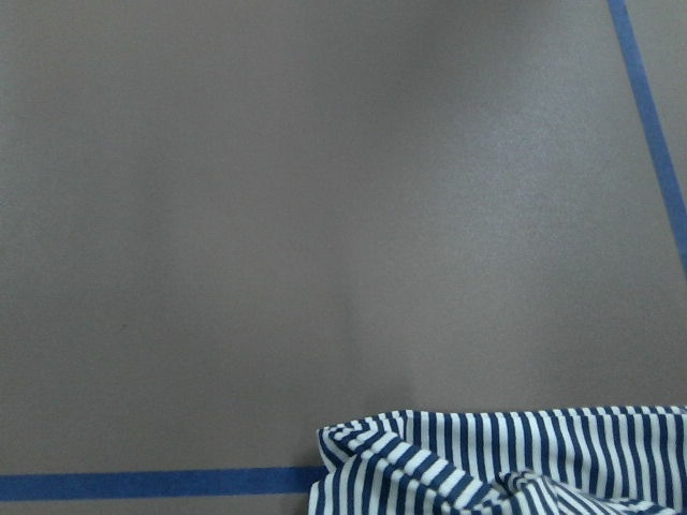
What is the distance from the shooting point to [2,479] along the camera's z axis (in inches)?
8.12

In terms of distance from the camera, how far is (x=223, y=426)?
213 millimetres

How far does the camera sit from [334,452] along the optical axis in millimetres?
202

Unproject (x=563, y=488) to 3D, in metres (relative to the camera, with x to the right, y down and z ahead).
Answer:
(0.087, 0.091, 0.197)

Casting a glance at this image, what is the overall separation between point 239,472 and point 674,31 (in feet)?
1.07

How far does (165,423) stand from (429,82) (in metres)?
0.21

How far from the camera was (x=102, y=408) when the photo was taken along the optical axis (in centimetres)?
21.6

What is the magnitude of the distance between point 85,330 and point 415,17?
0.788ft

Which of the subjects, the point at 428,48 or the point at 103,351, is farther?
the point at 428,48

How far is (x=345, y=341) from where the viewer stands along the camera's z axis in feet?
0.74

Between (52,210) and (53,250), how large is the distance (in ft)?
0.07

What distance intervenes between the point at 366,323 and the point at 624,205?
0.14m

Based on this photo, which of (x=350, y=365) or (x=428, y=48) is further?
(x=428, y=48)

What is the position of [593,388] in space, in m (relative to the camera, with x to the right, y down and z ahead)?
(0.109, 0.056, 0.217)

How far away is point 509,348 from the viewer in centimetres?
22.3

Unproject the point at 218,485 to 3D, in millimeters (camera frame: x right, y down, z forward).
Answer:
(-52, 93, 206)

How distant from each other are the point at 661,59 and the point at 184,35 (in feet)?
0.88

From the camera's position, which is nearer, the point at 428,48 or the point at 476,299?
the point at 476,299

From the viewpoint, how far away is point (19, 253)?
23.9cm

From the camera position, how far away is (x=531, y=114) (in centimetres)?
26.4

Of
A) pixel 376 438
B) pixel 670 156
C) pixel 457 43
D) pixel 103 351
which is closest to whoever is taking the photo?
pixel 376 438

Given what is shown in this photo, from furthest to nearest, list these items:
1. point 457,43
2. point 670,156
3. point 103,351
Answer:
point 457,43, point 670,156, point 103,351

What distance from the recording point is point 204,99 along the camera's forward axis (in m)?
0.27
